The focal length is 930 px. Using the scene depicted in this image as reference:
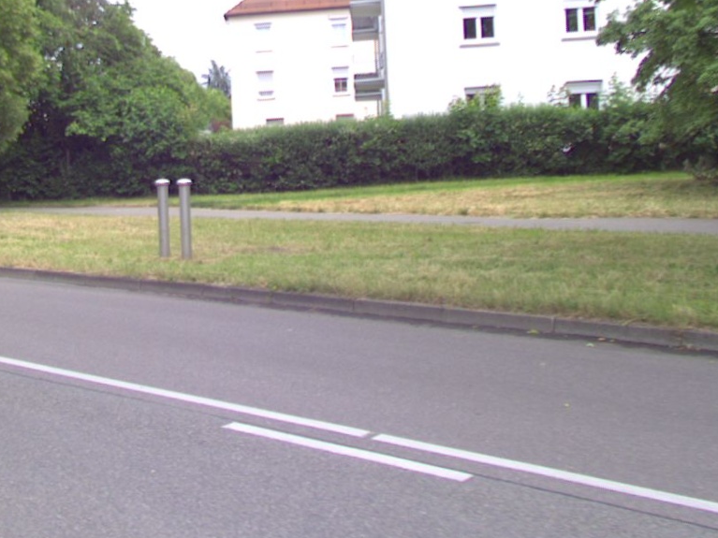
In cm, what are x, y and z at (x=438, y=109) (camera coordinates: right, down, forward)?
(265, -528, 3240)

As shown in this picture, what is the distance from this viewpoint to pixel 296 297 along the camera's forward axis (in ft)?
32.7

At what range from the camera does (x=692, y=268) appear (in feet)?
33.8

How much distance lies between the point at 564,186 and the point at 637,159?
17.3ft

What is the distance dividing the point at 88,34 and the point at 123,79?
1.93m

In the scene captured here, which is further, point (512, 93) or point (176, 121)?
point (512, 93)

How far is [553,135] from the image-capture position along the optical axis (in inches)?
1154

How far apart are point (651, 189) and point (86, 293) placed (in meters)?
16.7

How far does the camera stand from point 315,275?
10.6 meters

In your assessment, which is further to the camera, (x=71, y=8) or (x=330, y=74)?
(x=330, y=74)

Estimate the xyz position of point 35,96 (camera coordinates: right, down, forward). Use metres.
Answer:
(-10.22, -5.24, 28.09)

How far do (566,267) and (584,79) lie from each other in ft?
76.1

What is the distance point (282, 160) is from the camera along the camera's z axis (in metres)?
28.8

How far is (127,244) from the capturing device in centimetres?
1548

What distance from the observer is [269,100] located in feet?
176

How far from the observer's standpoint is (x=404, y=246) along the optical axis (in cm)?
1450

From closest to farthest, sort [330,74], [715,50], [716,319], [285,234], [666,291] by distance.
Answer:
[716,319] → [666,291] → [285,234] → [715,50] → [330,74]

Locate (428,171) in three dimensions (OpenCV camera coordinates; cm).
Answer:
(207, -293, 2944)

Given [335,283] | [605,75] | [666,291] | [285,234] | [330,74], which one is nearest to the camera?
[666,291]

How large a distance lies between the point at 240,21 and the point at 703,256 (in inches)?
1792

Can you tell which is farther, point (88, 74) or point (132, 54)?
point (132, 54)

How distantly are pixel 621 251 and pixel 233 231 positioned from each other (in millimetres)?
8494

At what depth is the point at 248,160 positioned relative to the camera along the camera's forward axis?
2886 centimetres
